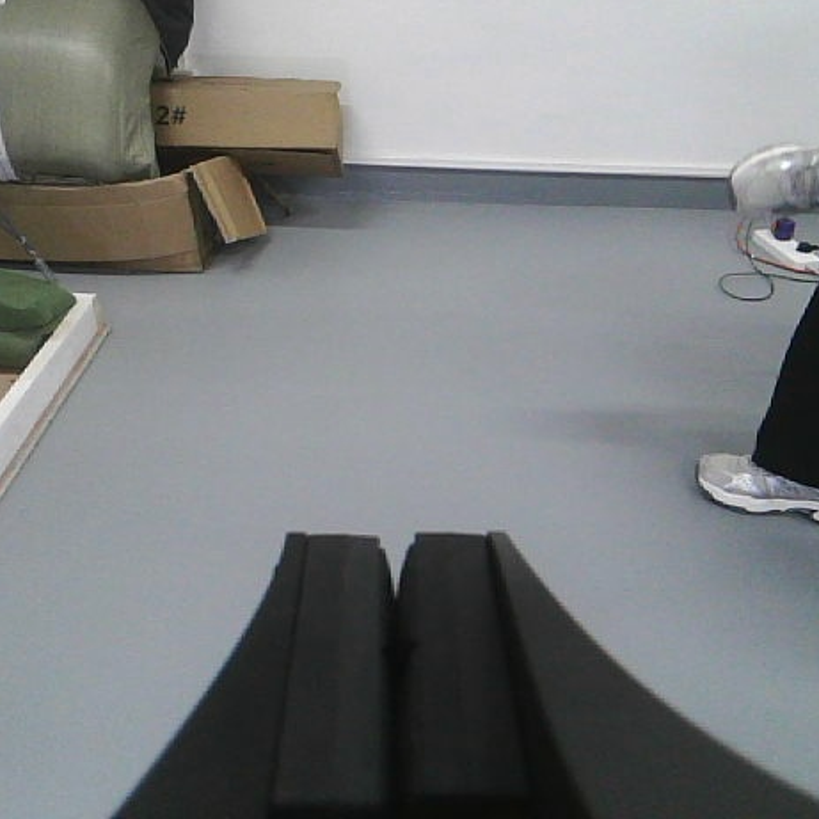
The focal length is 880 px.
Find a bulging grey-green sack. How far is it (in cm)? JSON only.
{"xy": [73, 38], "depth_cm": 203.1}
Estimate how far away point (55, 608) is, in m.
1.297
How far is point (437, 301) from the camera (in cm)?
215.3
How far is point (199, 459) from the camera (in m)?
1.607
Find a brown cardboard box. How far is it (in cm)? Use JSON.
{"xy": [279, 125], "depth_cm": 231.6}
